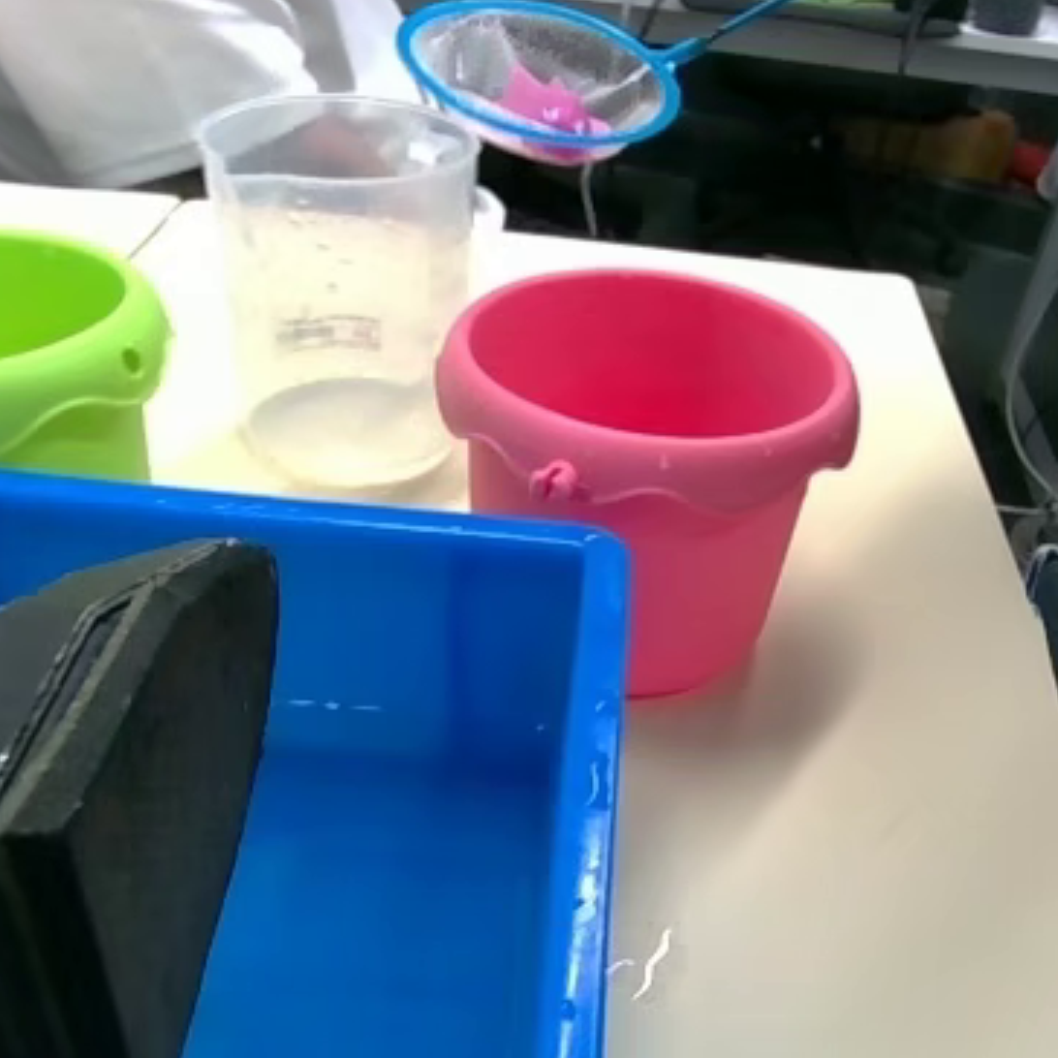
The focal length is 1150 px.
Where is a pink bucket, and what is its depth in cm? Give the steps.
Location: (664, 411)
Opposite edges: (533, 281), (778, 572)
Size in pixels = sqrt((778 - 533)^2 + (572 - 281)^2) = 380 px
Real size ≈ 11.4 cm
Distance from the camera = focal length * real size / size in pixels = 1150 * 11.4 / 380 = 34.5 cm
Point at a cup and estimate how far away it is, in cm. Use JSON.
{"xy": [326, 204], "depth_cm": 34.5}
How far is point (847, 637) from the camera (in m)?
0.365
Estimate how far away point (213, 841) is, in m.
0.080
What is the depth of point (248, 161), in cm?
39.7
